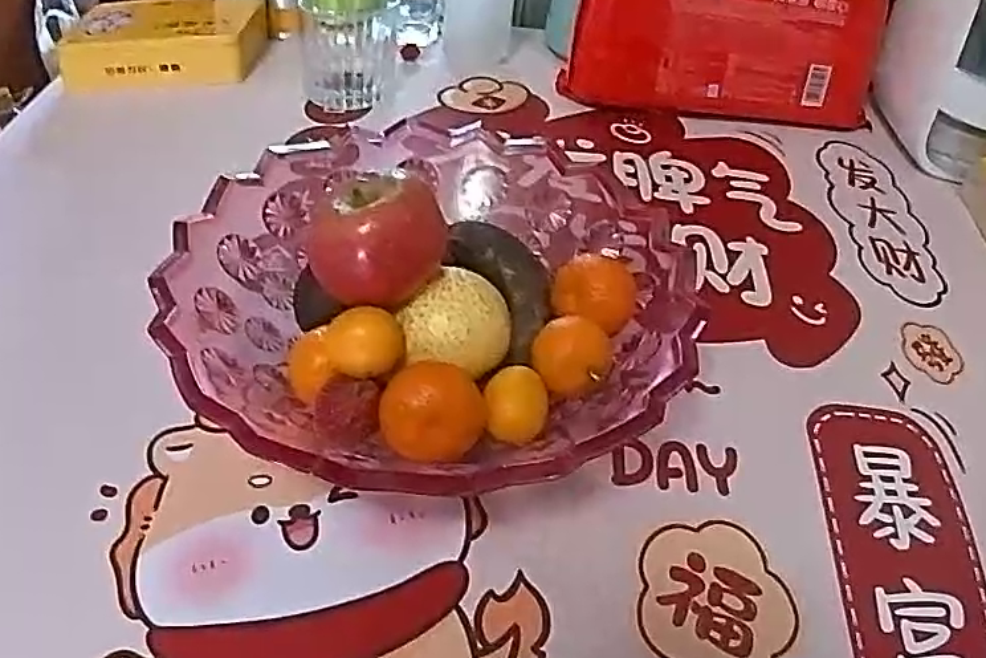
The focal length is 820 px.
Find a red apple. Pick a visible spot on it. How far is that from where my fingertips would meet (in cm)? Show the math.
Where the fingertips would meet: at (505, 654), depth ≈ 13.1 cm
Red apple: at (377, 236), depth ≈ 34.6 cm
Forward = object depth - fingertip depth = 34.6 - 13.1 = 21.5 cm
Right of the fingertips ≈ -5.7 cm
Down from the fingertips ≈ -12.4 cm
Total distance = √(forward² + right² + down²) = √(21.5² + (-5.7)² + (-12.4)²) = 25.5 cm
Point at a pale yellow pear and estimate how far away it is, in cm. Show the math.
Position in the image: (456, 327)
Opposite edges: (400, 310), (512, 331)
Size in the image = √((512 - 400)² + (331 - 310)²) = 114 px
True size ≈ 5.3 cm
Distance = focal length · true size / size in the image = 820 · 5.3 / 114 = 38.1 cm
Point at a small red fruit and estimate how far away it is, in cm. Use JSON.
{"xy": [347, 409], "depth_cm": 35.5}
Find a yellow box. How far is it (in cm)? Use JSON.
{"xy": [162, 41], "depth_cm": 59.9}
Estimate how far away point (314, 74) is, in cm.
60.2
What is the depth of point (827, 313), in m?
0.51
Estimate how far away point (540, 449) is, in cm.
36.3
